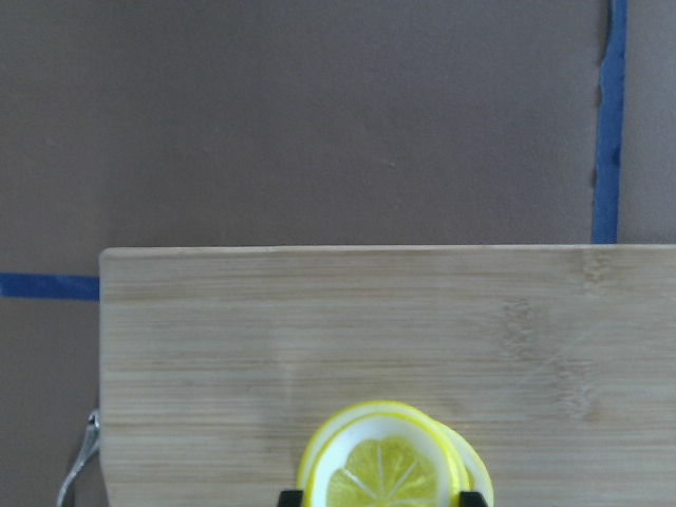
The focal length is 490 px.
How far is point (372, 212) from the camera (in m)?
0.202
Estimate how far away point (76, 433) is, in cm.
20.2
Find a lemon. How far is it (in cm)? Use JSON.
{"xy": [386, 459], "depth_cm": 14.8}
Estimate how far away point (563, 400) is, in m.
0.186
